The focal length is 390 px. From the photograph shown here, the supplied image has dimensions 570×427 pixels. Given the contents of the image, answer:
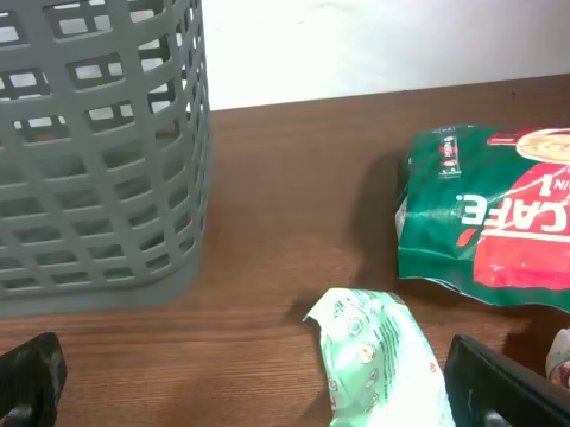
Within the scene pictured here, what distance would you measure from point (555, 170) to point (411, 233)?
0.10m

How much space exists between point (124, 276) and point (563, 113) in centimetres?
56.5

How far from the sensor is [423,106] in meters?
0.57

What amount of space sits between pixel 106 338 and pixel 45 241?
93 mm

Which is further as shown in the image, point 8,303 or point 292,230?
point 292,230

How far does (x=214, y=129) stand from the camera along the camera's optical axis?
1.791 ft

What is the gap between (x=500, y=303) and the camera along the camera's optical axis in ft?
0.84

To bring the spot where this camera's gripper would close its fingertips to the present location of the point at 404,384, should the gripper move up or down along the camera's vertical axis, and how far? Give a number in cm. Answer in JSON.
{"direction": "down", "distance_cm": 5.4}

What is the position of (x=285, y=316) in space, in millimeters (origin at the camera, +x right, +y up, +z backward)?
(0, -77, -291)

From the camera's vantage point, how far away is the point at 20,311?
291mm

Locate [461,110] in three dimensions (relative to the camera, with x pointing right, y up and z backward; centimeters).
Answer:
(24.0, 14.1, -54.4)

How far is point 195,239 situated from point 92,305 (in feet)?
0.33

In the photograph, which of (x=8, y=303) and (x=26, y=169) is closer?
(x=26, y=169)

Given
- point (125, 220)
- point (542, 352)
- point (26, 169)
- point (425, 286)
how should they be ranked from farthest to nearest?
point (425, 286), point (542, 352), point (125, 220), point (26, 169)

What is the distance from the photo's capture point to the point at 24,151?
18.1 centimetres

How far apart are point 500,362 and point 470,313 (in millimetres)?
229

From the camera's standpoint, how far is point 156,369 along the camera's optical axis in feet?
0.85

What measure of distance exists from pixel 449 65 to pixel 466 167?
0.37 metres

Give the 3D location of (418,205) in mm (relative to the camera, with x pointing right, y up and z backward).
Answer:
(95, 6, -283)

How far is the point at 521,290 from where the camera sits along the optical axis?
252mm

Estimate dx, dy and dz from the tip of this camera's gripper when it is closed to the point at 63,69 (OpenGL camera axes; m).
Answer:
(-0.088, 0.097, -0.063)

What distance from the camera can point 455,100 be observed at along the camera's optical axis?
573mm

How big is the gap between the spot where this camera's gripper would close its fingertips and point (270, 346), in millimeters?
186

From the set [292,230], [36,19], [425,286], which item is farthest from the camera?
[292,230]

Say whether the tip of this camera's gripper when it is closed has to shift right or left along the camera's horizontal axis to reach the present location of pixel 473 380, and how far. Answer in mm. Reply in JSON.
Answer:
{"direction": "right", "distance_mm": 49}

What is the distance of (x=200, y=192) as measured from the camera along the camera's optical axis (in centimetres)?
28.7

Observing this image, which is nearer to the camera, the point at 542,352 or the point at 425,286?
the point at 542,352
